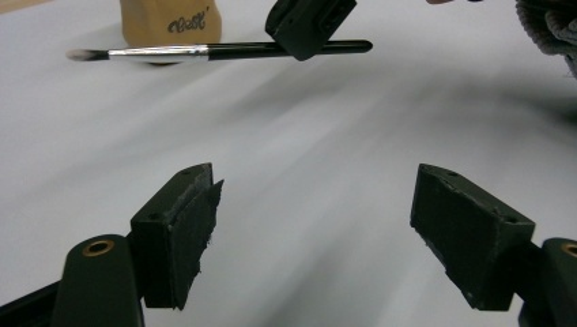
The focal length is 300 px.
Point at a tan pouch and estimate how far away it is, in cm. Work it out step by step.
Position in the image: (161, 22)
Edges: (123, 23), (221, 23)
Size in pixels = 221 − 123 = 98 px
True size ≈ 8.0 cm
Distance = focal length × true size ÷ size in pixels = 300 × 8.0 ÷ 98 = 24.5 cm
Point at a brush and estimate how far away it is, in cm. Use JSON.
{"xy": [221, 51], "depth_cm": 14.0}
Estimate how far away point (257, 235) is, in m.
0.167
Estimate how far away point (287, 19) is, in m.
0.143
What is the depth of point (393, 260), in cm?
16.3
